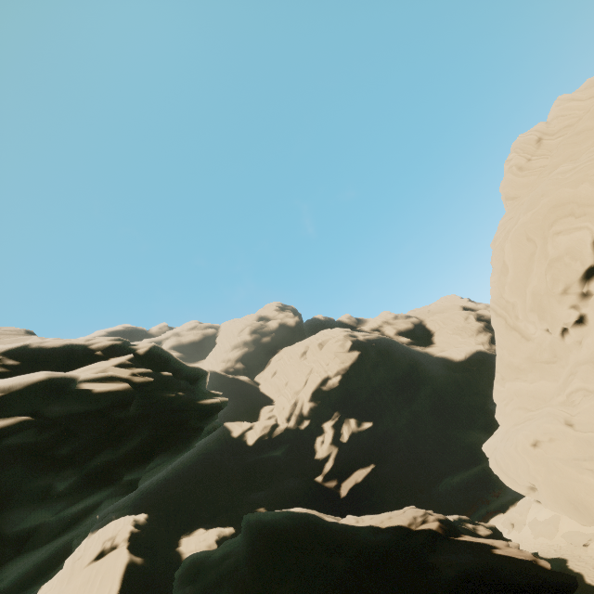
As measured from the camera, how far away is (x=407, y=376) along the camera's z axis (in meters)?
61.5

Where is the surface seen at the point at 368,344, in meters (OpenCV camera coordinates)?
(15.48, 10.28, 63.91)

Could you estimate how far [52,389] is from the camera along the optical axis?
22.6 ft

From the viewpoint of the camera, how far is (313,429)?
51969 mm

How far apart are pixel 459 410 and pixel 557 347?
3944 cm

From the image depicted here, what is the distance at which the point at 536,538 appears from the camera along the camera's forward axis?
79.8 feet

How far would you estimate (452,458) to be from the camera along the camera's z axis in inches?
1895

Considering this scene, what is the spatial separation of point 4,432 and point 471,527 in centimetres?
2426

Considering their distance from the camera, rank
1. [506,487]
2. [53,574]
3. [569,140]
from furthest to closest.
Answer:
1. [506,487]
2. [569,140]
3. [53,574]

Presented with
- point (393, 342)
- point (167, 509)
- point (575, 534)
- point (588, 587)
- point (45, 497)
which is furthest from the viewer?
point (393, 342)

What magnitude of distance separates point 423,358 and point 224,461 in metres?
48.8

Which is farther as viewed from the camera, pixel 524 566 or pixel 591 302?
pixel 591 302

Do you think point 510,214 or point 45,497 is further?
point 510,214

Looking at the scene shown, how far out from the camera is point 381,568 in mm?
13422

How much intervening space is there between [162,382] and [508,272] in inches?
1261

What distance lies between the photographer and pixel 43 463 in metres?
6.46

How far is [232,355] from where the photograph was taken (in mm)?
71500

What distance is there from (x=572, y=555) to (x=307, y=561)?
61.4 feet

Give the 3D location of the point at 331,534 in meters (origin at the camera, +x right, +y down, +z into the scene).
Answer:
(1.83, 12.46, 15.61)

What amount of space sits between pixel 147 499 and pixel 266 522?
32.7 meters

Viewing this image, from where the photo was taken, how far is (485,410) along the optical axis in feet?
193

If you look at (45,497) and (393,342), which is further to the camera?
(393,342)

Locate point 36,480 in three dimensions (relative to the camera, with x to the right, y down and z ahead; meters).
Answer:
(-5.74, 4.04, 6.55)
